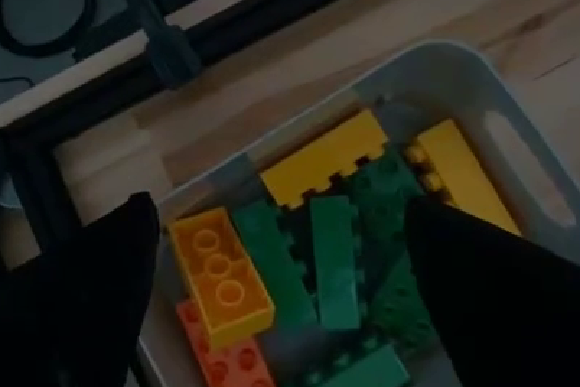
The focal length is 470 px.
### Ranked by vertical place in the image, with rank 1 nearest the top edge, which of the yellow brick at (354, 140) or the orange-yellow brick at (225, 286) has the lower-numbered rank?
the yellow brick

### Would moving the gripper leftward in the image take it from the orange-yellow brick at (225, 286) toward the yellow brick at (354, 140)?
no

